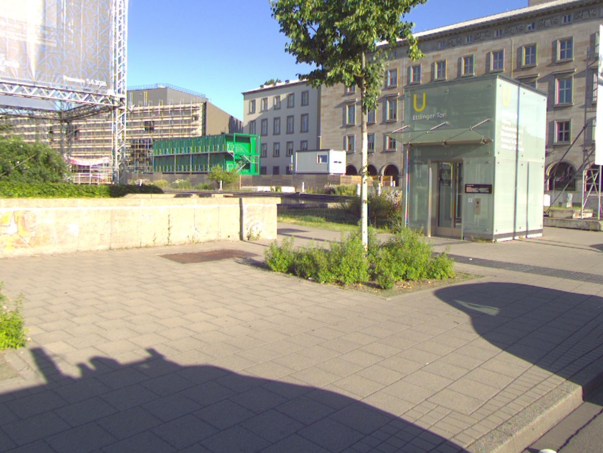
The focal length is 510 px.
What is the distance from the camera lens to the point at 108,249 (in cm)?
911

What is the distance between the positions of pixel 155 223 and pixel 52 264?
2.67 m

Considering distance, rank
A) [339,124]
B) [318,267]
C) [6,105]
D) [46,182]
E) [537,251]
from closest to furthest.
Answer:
[318,267] → [537,251] → [46,182] → [6,105] → [339,124]

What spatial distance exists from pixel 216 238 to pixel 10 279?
4.97m

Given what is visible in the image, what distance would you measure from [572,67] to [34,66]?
53657mm

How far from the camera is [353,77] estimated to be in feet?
25.7

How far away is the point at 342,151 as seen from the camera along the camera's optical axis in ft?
210

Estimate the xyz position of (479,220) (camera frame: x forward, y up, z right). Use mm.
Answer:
(13938, 159, 4717)

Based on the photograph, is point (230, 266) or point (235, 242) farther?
point (235, 242)

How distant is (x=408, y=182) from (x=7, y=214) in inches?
421

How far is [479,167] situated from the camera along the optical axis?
45.5 feet

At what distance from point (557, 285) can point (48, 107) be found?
18.5m

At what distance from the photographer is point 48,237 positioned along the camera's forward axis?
8.53 m

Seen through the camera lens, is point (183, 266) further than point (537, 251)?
No

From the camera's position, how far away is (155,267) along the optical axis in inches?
304

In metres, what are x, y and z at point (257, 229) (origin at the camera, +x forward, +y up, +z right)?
(11.73, -0.06, -1.02)

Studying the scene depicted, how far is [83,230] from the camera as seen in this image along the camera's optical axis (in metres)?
8.93

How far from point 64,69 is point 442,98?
11.1 meters

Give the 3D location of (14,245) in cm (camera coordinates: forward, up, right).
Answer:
(815, -31, -468)

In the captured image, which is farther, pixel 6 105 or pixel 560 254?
pixel 6 105

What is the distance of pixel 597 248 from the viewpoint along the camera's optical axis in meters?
12.8

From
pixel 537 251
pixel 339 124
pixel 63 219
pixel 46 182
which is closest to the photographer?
pixel 63 219

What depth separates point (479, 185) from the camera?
13.9m
